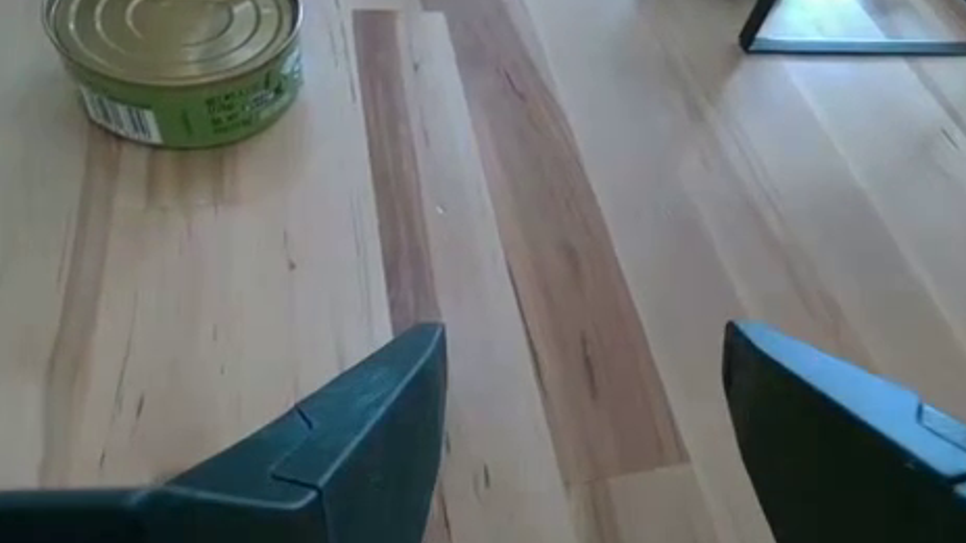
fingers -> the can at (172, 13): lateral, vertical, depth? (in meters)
Left by 0.141 metres, up by 0.044 metres and forward by 0.161 metres.
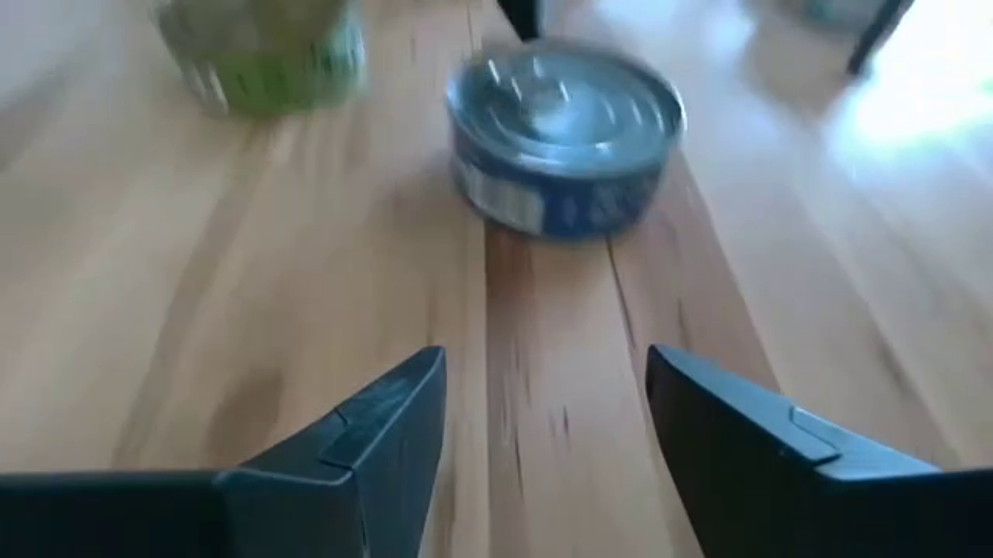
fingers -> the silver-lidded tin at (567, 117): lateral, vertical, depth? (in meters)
Right by 0.010 metres, up by 0.047 metres and forward by 0.090 metres.
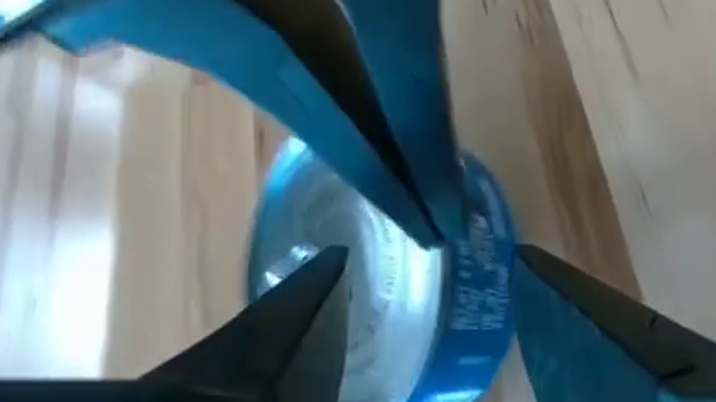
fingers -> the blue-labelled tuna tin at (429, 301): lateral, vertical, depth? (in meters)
Left by 0.001 metres, down by 0.012 metres and forward by 0.008 metres.
